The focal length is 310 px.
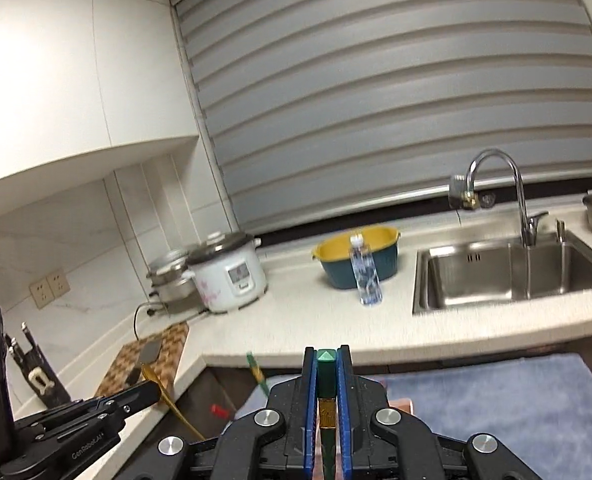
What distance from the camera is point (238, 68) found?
1154 millimetres

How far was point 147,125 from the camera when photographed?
1.002m

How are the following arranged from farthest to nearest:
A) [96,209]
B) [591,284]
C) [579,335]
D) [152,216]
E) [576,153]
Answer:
[152,216] > [96,209] > [576,153] > [591,284] > [579,335]

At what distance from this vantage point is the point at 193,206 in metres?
1.391

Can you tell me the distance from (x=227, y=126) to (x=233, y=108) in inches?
3.20

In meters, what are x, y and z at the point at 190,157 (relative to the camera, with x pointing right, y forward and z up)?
(-0.479, 1.318, 0.378)

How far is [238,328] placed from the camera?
88.6cm

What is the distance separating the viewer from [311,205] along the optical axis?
4.011ft

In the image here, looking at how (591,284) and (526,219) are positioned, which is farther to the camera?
(526,219)

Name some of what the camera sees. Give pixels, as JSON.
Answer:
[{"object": "golden handle", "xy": [171, 402]}, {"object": "green chopstick", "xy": [328, 475]}]

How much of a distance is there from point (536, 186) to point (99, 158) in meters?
1.558

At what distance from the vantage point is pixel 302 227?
130.3cm

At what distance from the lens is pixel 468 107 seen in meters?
0.888

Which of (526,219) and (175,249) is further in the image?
(175,249)

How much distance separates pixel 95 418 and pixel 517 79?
128.3cm

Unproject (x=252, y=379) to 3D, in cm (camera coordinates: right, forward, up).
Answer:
(-12.4, 76.7, -36.8)

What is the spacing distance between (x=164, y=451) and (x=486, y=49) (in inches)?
48.94

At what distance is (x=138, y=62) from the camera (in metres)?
0.960
